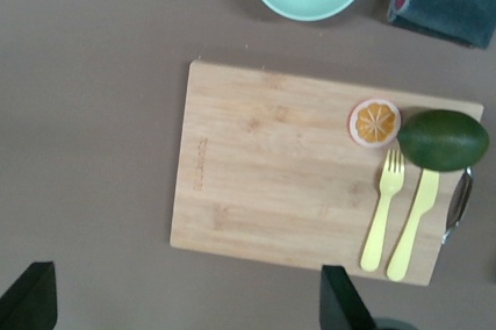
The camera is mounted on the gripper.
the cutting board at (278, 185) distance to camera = 53.7 cm.
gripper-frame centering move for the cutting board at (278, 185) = 8.1 cm right and 7.0 cm down.
